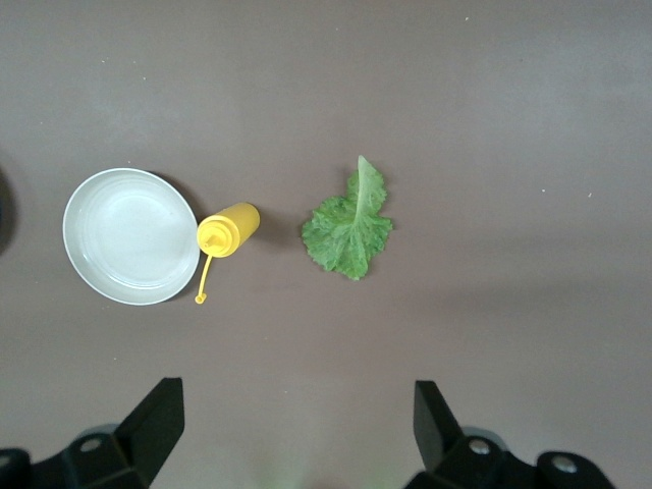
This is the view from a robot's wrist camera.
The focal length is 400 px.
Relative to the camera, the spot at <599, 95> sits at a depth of 51.5 cm.
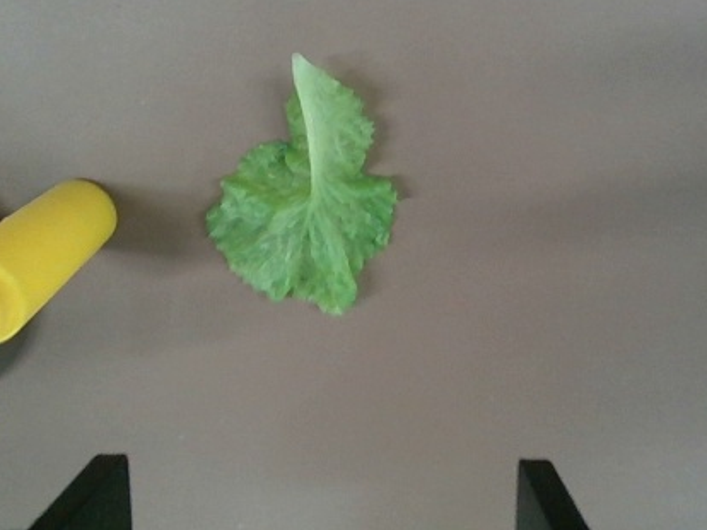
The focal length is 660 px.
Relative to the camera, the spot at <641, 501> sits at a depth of 52.9 cm.
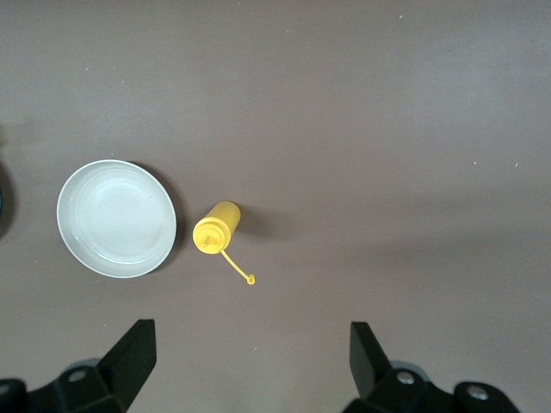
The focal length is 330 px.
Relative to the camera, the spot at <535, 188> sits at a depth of 52.8 cm.
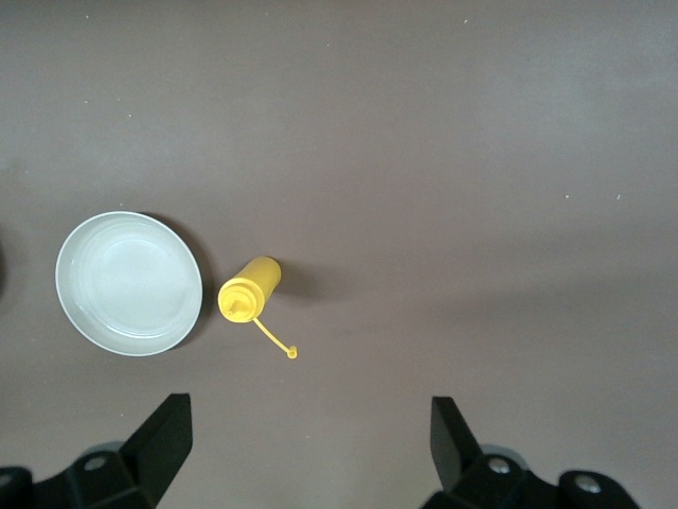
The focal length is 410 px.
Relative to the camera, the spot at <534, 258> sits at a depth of 53.7 cm.
